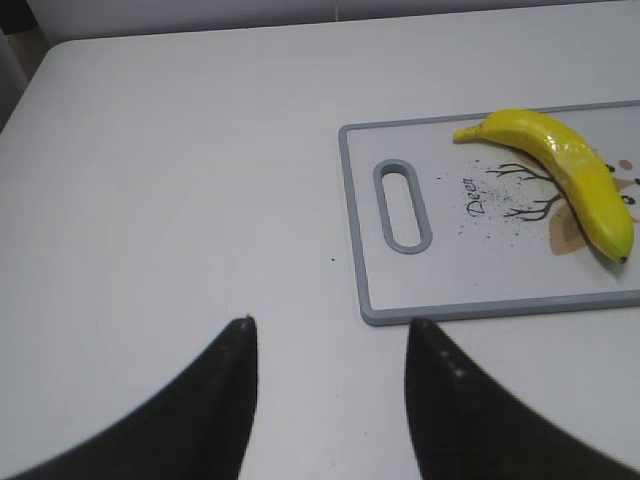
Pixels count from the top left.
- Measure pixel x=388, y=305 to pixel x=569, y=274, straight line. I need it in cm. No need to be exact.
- Around 14 cm, point to point.
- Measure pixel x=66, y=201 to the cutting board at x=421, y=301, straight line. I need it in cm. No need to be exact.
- Around 34 cm, point to point.
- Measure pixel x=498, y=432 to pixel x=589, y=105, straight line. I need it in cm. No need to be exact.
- Around 53 cm, point to point.
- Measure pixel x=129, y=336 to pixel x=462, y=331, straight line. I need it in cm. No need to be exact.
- Around 25 cm, point to point.
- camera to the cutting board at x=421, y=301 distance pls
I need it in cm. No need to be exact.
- The camera is 38 cm from the cutting board at x=421, y=301.
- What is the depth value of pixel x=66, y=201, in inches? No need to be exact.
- About 18 in from the camera.
